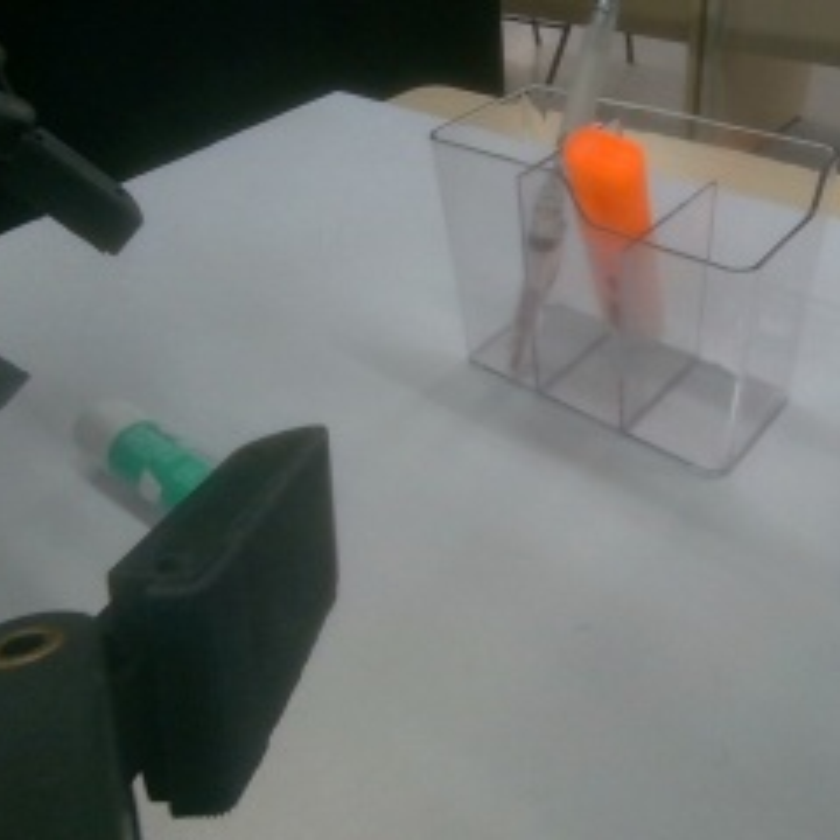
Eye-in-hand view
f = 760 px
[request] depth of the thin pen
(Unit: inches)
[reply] 10.3 inches
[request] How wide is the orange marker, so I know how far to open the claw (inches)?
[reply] 0.9 inches
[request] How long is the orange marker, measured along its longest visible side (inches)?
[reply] 2.6 inches
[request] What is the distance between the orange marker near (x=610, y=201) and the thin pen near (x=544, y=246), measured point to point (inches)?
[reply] 1.4 inches
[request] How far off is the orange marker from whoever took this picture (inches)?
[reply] 9.2 inches
